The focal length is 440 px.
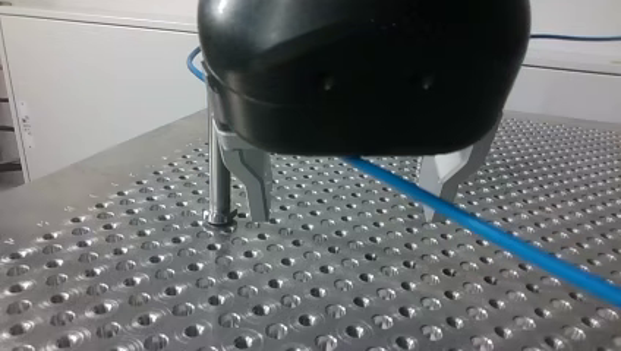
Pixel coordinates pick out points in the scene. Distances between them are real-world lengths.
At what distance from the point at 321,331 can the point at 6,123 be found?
1.939 meters

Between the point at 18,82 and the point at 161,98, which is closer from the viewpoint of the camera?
the point at 161,98

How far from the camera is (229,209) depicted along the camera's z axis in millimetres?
256

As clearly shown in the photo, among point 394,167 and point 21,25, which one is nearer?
point 394,167

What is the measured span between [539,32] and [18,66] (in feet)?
4.988

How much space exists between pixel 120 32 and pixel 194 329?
1.260m

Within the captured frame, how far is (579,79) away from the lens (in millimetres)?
1009

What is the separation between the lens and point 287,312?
0.615 feet

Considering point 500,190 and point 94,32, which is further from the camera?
point 94,32

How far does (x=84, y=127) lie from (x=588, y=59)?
141.5 centimetres

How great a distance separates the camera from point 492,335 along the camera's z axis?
18.5cm

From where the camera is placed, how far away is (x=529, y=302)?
20.9cm

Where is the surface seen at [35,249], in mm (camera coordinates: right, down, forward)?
(-135, 29, 215)

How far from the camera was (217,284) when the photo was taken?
20.1 centimetres

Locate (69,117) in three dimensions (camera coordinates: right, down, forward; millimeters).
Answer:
(-763, -222, 1386)

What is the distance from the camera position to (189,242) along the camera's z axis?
0.236m

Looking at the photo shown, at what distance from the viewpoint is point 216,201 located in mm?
249
